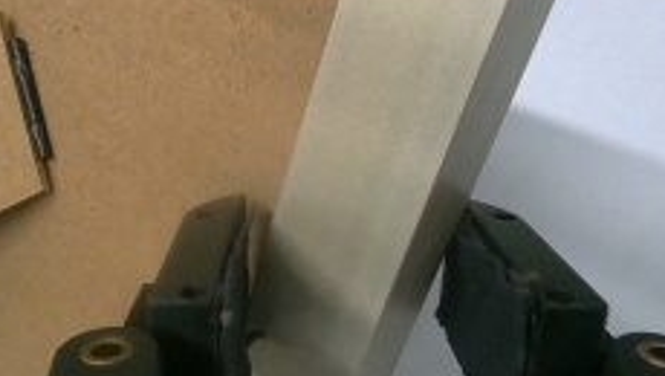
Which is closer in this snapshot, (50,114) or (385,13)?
(385,13)

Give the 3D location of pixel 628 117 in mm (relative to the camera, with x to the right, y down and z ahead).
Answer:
(103, -24, 230)

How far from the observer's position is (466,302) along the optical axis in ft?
0.30

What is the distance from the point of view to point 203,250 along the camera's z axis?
84 millimetres

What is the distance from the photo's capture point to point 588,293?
0.256ft

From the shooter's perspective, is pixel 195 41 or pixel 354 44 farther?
pixel 195 41

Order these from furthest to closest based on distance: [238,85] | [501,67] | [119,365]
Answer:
[238,85] > [501,67] > [119,365]

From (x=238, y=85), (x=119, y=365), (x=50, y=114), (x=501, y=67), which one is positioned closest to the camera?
(x=119, y=365)

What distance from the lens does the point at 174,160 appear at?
0.12 metres

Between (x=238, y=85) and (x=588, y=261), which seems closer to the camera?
(x=238, y=85)

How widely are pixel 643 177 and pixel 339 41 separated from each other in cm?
16.3

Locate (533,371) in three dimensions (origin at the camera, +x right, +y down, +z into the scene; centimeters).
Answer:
(2.4, 2.2, 7.7)

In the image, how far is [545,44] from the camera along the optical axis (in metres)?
0.26

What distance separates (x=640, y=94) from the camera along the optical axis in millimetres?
235

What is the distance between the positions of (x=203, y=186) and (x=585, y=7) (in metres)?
0.20

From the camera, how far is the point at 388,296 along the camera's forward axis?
0.09 metres

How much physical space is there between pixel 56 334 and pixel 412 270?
0.12 m

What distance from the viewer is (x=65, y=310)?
0.16 metres

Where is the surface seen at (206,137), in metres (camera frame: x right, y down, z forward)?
(-0.023, -0.009, 0.115)

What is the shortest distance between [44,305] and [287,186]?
0.339ft

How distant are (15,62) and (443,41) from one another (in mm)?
122

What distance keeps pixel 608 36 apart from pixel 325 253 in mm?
202

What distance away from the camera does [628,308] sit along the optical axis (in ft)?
0.63
